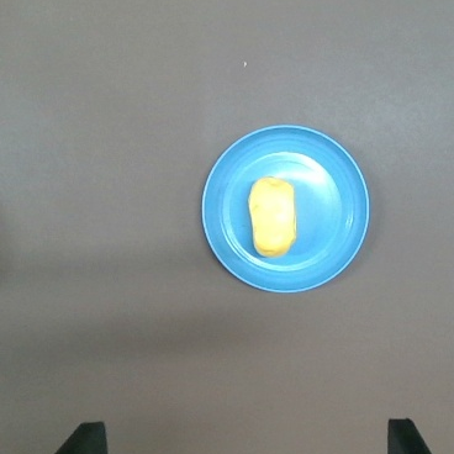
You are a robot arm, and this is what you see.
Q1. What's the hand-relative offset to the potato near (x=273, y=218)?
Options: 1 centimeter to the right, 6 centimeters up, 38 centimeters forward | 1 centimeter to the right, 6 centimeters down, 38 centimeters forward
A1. 1 centimeter to the right, 6 centimeters up, 38 centimeters forward

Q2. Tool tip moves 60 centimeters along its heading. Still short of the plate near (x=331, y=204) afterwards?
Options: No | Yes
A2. No

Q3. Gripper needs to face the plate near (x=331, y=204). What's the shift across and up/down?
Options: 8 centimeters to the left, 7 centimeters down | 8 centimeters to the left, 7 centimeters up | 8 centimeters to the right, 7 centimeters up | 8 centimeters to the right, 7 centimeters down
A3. 8 centimeters to the right, 7 centimeters up

